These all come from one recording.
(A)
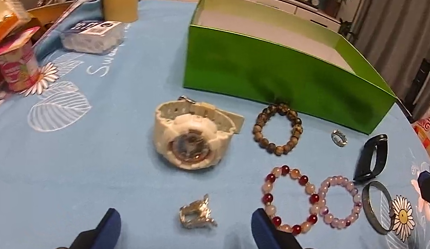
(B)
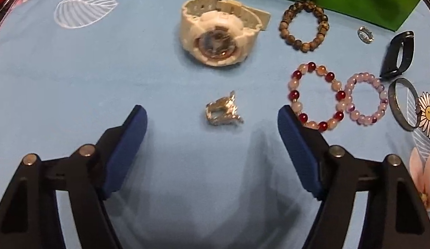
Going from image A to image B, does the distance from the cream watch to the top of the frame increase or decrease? decrease
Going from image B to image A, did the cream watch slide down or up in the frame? down
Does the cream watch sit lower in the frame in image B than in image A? no
